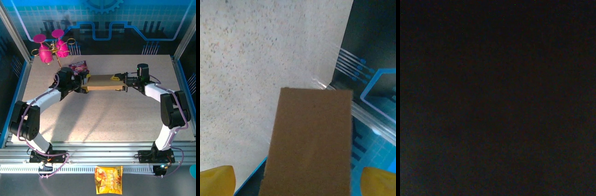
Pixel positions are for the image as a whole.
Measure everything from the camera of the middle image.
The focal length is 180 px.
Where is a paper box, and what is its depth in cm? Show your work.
Pixel: (309, 156)
Endpoints: (268, 154), (350, 154)
Size in the image = 350 - 268 = 82 px
Actual size ≈ 4.0 cm
Depth = focal length × actual size / size in the image = 180 × 4.0 / 82 = 8.8 cm
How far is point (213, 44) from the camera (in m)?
0.19
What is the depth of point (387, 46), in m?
0.47
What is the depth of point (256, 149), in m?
0.55
